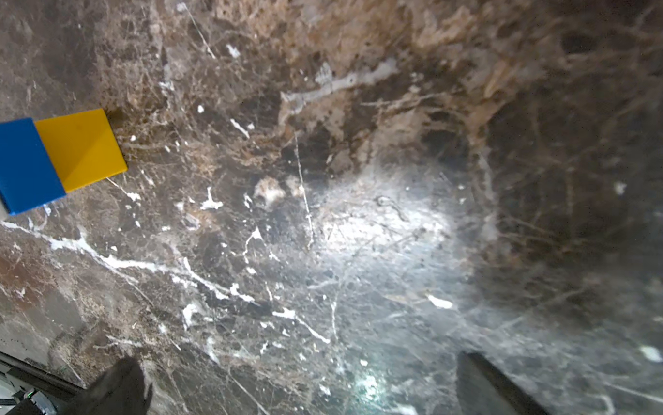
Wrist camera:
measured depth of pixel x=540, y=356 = 5 in
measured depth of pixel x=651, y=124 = 3 in
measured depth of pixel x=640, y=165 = 4 in
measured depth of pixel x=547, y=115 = 4 in
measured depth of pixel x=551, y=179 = 4 in
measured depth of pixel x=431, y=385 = 6 in
